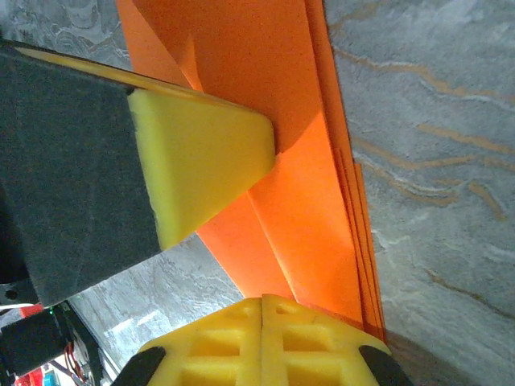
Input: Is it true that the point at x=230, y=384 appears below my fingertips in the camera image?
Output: yes
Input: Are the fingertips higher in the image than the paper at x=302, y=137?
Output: no
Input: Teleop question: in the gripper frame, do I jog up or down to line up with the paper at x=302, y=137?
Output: up
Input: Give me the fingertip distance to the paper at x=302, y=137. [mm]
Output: 52 millimeters
